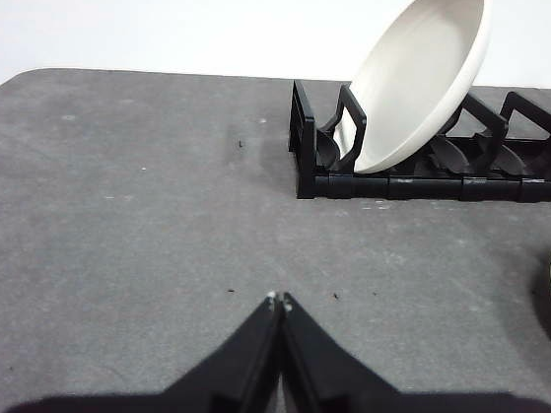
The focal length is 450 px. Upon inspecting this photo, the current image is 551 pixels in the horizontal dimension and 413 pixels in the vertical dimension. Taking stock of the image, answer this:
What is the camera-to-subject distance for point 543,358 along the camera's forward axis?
28.0 cm

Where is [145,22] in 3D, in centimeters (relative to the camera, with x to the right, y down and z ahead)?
(-19.9, -28.3, 69.9)

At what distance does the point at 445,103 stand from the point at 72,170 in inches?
13.68

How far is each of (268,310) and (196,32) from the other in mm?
679

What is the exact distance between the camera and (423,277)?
340 mm

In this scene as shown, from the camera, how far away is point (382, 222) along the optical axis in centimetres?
40.2

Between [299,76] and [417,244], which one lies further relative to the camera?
[299,76]

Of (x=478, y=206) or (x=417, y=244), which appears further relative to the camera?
(x=478, y=206)

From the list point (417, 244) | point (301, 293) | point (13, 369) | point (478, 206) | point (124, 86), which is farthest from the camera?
point (124, 86)

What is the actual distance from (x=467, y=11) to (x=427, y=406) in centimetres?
42.2

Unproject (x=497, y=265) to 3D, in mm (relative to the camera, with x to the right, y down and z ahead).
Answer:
(178, 47, 358)

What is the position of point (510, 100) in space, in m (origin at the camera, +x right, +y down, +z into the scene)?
(0.263, -0.119, 0.505)

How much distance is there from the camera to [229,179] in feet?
1.47

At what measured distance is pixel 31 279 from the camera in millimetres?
310

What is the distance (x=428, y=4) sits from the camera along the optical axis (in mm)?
457

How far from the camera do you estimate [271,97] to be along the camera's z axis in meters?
0.67

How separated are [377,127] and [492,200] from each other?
0.442 ft

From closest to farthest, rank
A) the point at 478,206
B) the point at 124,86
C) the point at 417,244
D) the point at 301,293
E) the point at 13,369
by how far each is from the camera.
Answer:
the point at 13,369 < the point at 301,293 < the point at 417,244 < the point at 478,206 < the point at 124,86

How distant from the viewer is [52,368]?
25.3 centimetres

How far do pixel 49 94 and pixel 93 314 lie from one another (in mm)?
444

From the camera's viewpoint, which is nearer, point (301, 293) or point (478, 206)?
point (301, 293)

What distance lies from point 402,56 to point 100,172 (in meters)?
0.33

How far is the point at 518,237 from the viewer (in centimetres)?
39.2
